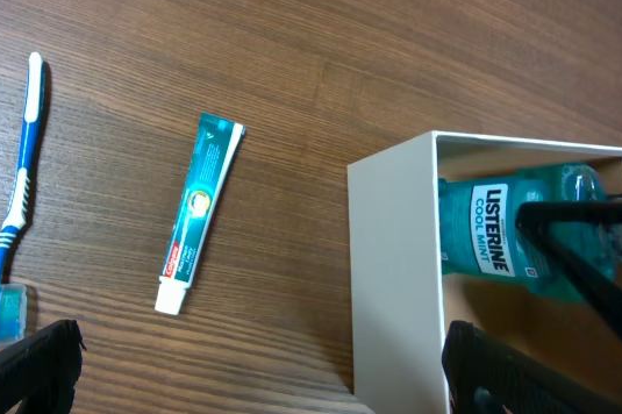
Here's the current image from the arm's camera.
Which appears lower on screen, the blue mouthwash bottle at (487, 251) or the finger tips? In the picture, the finger tips appear lower than the blue mouthwash bottle at (487, 251).
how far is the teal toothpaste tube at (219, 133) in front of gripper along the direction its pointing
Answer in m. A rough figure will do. 0.20 m.
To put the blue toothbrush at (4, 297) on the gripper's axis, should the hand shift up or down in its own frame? To aim directly at the blue toothbrush at (4, 297), the end effector must shift, in its own frame, down.
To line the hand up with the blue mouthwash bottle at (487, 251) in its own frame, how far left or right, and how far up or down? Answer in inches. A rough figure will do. Move the gripper 5 in right and 2 in down.
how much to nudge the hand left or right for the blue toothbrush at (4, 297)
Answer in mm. About 155 mm left, I think.
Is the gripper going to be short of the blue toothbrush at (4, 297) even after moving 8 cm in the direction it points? Yes.
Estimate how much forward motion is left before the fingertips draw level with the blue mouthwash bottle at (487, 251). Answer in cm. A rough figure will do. Roughly 12 cm ahead of the tips.
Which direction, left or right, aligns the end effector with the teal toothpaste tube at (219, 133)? left
